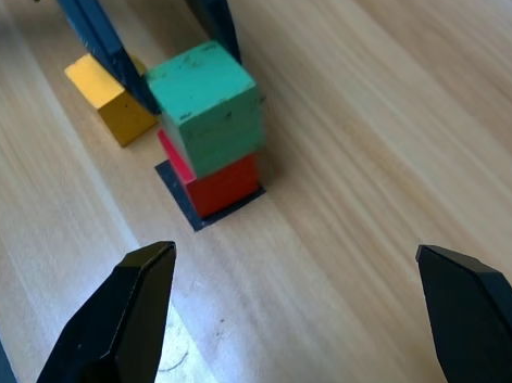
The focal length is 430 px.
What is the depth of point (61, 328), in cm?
23.5
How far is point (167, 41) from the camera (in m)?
0.308
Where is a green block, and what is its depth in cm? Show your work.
Position in the image: (207, 96)
Edges: (183, 53), (236, 159)
Apparent size = √((236 - 183)² + (159 - 53)²) = 119 px
Physical size ≈ 5.4 cm
Distance = focal length · physical size / apparent size = 430 · 5.4 / 119 = 19.5 cm
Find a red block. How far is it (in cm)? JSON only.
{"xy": [212, 193], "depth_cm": 23.5}
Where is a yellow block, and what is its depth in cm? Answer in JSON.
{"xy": [127, 118], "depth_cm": 26.1}
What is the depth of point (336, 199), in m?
0.254
